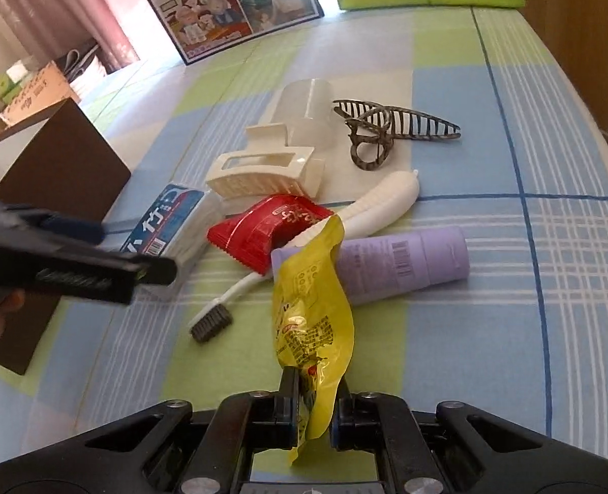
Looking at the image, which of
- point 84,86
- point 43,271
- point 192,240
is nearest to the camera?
point 43,271

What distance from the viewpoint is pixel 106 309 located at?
0.281 metres

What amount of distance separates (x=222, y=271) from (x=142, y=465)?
0.685 feet

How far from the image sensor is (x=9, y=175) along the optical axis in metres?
0.252

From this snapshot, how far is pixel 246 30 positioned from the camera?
0.498 metres

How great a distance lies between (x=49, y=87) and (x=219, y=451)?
60.63 inches

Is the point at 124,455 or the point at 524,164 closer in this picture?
the point at 124,455

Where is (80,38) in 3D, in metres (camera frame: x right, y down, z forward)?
(-1.062, -1.035, 1.396)

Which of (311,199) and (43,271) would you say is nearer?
(43,271)

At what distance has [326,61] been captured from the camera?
1.292 ft

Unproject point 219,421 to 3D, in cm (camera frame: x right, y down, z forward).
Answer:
(-1.9, 3.8, 7.7)

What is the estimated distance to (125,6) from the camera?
49.27 inches

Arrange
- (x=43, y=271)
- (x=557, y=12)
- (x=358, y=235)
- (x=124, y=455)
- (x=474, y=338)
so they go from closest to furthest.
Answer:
(x=124, y=455), (x=43, y=271), (x=474, y=338), (x=358, y=235), (x=557, y=12)

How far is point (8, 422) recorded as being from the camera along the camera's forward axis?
245mm

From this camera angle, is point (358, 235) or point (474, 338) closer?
point (474, 338)

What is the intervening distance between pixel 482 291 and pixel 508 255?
3.0 centimetres

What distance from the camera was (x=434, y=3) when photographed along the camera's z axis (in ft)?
1.353

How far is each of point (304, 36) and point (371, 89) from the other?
0.195 metres

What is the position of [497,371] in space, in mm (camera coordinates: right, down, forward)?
(97, 60, 165)

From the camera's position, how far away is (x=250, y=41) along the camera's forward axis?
0.507m

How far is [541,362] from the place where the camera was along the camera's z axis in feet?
0.520

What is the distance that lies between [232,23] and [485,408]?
55.9 cm

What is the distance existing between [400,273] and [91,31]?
1.773 metres
